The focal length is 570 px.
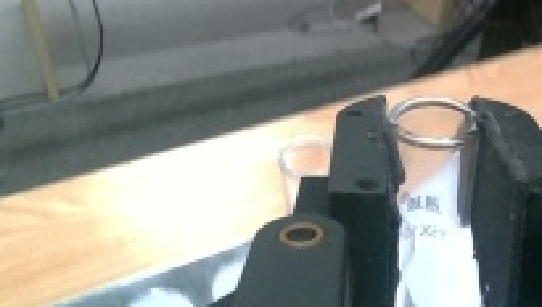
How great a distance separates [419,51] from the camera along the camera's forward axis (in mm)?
1712

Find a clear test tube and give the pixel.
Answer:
[432,125]

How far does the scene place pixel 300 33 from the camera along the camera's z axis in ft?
5.930

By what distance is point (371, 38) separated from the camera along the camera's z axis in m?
1.785

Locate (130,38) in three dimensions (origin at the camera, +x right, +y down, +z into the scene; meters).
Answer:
(-0.401, -0.340, 1.767)

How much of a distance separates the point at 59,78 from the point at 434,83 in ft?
4.509

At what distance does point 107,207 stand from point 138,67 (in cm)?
139.1

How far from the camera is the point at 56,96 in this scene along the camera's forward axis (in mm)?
1520

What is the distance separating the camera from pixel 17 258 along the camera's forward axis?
0.288 meters

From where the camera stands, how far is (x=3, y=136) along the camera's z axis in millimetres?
1431

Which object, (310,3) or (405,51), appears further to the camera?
(310,3)

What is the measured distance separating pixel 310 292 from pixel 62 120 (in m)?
1.499

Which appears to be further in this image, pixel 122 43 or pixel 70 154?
pixel 122 43

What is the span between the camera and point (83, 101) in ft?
5.015

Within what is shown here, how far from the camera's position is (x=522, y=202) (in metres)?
0.074

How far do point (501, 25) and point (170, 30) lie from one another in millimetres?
984

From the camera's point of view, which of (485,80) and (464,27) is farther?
(464,27)

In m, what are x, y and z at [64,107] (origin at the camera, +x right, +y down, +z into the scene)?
(-0.497, -0.115, 1.510)
